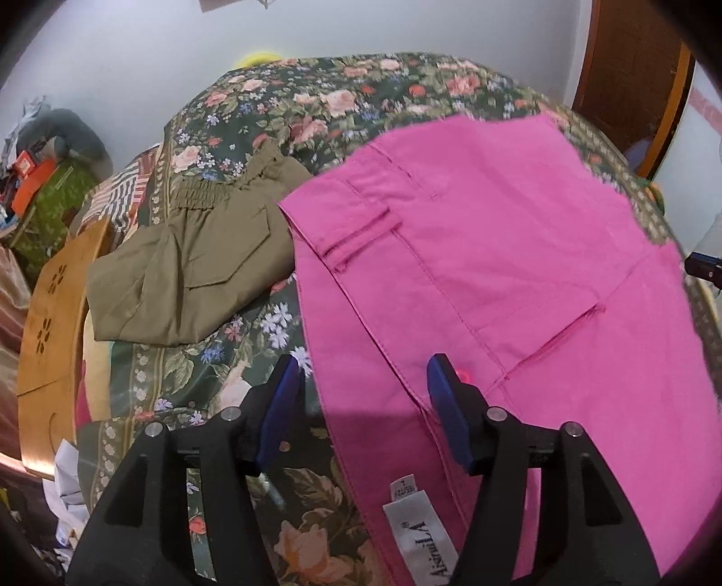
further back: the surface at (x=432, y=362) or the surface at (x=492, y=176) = The surface at (x=492, y=176).
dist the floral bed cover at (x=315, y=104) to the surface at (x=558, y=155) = 0.333 m.
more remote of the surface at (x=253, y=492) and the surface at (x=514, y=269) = The surface at (x=514, y=269).
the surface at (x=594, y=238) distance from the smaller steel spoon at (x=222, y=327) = No smaller steel spoon visible.
